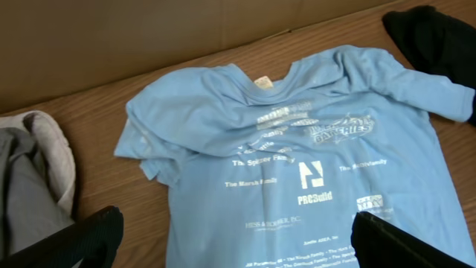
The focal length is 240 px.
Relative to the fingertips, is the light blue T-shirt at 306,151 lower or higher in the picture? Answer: Higher
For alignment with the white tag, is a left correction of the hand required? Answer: No
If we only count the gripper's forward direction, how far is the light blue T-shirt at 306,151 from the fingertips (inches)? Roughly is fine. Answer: 11 in
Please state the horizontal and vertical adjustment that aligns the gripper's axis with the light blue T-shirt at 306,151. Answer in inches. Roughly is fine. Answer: Right by 4 in / down by 5 in
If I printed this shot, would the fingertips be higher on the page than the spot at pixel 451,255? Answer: Yes
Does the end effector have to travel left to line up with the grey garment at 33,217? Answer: Yes
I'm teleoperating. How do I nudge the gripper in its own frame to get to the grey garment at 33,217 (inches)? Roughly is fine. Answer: Left by 9 in / down by 5 in / forward by 5 in
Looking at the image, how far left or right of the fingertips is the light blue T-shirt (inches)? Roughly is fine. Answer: Right by 4 in
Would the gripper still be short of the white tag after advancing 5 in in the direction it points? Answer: Yes
